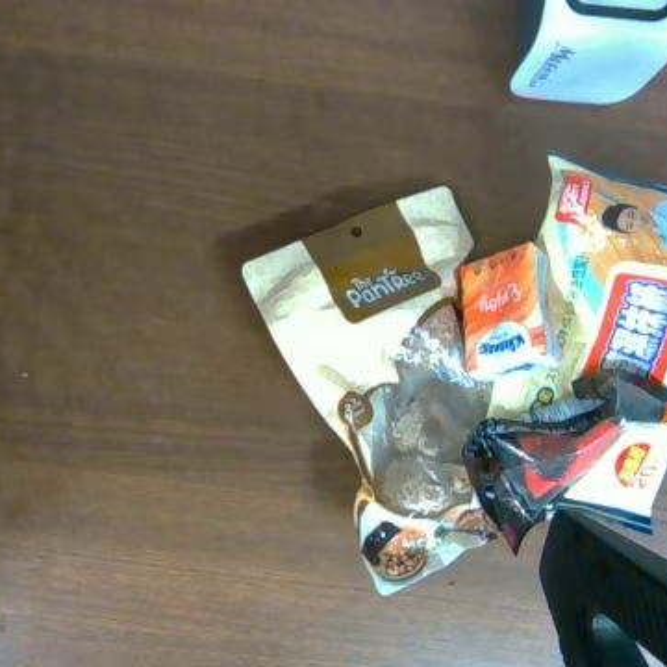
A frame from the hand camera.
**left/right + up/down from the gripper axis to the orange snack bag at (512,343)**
15.3 cm right, 8.7 cm down

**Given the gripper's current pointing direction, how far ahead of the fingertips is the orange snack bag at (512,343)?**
24.3 cm

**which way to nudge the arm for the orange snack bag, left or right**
right

